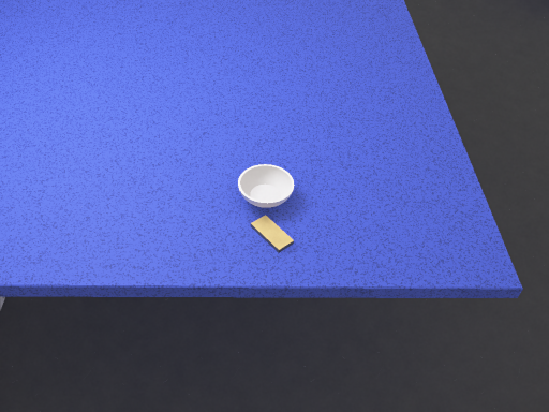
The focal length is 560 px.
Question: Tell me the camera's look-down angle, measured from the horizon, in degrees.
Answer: Around 46 degrees.

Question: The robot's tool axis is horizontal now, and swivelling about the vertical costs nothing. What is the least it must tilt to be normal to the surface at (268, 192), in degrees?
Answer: Around 90 degrees.

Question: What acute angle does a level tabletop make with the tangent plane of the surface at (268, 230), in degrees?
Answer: Around 1 degree.

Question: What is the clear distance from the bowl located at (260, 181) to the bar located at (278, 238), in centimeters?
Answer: Around 1.3 cm.

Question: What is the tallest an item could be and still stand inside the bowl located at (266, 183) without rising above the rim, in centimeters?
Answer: Around 2.9 cm.

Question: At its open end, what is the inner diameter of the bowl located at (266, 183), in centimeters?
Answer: Around 9.1 cm.

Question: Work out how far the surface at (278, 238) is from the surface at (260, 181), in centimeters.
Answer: Around 14.0 cm.

